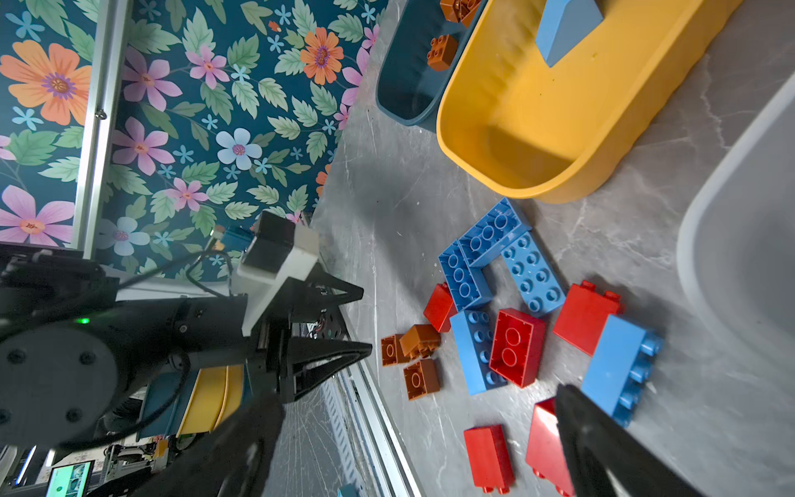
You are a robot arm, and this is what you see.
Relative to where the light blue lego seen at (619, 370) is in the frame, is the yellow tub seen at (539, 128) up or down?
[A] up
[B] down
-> [A]
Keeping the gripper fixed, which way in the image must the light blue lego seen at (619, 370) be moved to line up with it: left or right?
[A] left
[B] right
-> [A]
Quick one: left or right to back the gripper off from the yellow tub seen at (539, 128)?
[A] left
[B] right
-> [A]
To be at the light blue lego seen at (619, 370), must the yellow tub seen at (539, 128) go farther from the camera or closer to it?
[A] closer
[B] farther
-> [A]
